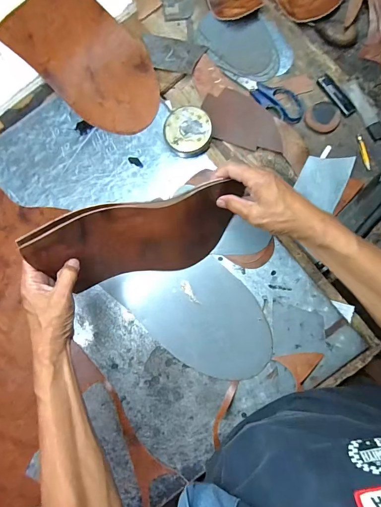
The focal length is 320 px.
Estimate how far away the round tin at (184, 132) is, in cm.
51.9
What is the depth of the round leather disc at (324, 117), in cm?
53.6
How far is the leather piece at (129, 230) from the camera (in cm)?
44.6
